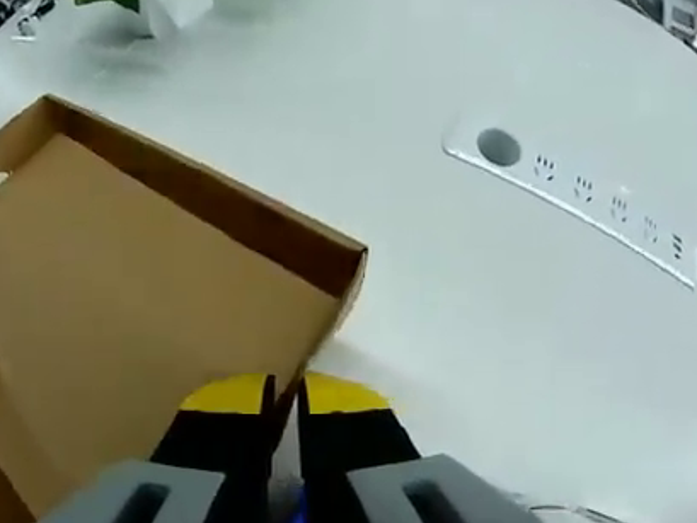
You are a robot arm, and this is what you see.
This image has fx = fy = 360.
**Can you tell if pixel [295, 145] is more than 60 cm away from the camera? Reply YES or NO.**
NO

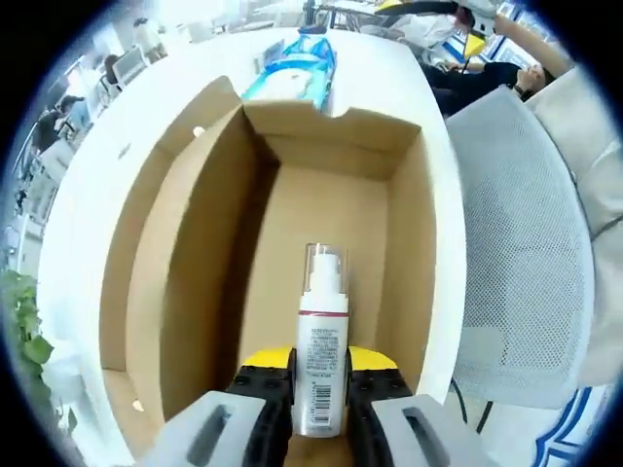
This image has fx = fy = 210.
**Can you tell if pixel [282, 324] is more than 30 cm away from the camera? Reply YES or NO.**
NO

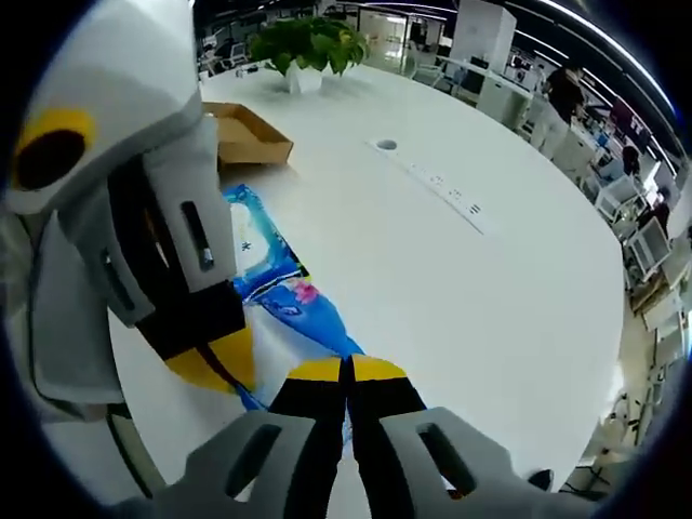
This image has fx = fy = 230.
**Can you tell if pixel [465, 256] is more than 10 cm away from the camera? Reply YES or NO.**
YES

